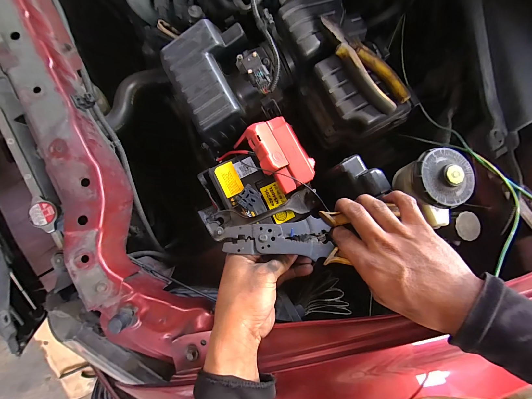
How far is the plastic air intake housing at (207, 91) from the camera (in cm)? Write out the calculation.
Edge pixels: (207, 19), (207, 144)
Actual span across the line of sight ≈ 20.8 cm
Span in the image = 144 - 19 = 125 px
Focal length ≈ 240 px
Depth = focal length × actual span / span in the image = 240 × 20.8 / 125 = 39.9 cm
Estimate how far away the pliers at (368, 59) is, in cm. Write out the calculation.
Edge pixels: (321, 16), (394, 111)
Actual span across the line of sight ≈ 16.1 cm
Span in the image = √((394 - 321)² + (111 - 16)²) = 120 px
Depth = focal length × actual span / span in the image = 240 × 16.1 / 120 = 32.2 cm
